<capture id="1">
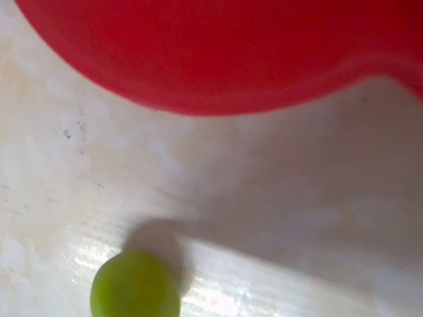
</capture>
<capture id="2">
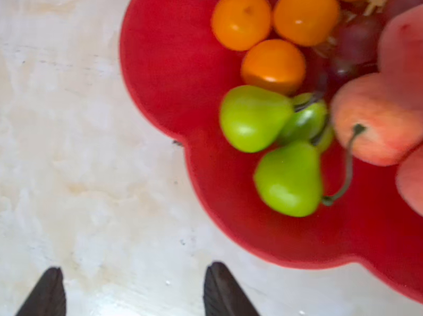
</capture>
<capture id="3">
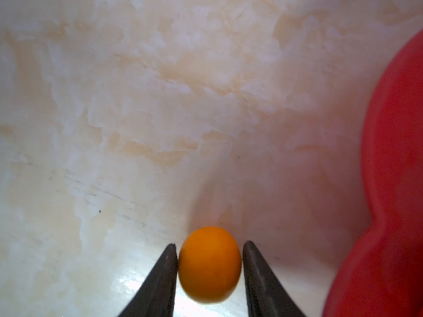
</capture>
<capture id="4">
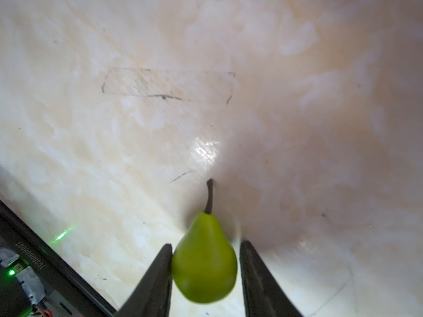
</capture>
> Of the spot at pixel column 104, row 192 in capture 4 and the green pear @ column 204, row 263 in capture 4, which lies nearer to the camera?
The green pear @ column 204, row 263 in capture 4.
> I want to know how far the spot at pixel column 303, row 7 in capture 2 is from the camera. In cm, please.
18.9 centimeters.
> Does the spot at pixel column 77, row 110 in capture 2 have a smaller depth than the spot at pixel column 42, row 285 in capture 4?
No.
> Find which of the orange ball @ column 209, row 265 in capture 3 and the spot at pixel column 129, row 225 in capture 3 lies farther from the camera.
The spot at pixel column 129, row 225 in capture 3.
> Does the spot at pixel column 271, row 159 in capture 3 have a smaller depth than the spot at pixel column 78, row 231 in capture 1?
Yes.
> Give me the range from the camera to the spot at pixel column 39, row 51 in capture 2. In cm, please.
25.1 centimeters.
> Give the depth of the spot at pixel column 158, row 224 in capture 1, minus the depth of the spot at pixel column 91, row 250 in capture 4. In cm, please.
-2.1 centimeters.
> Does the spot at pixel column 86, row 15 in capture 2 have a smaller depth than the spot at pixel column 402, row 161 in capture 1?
No.
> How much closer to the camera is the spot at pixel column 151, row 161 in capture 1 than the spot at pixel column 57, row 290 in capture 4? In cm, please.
4.1 centimeters.
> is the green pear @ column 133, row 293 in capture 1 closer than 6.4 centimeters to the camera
No.
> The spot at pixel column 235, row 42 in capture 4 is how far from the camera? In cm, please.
6.7 centimeters.
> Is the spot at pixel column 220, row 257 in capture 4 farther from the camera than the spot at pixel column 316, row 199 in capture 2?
No.
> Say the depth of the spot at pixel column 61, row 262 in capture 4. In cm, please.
16.5 centimeters.
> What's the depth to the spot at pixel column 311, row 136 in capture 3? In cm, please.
10.7 centimeters.
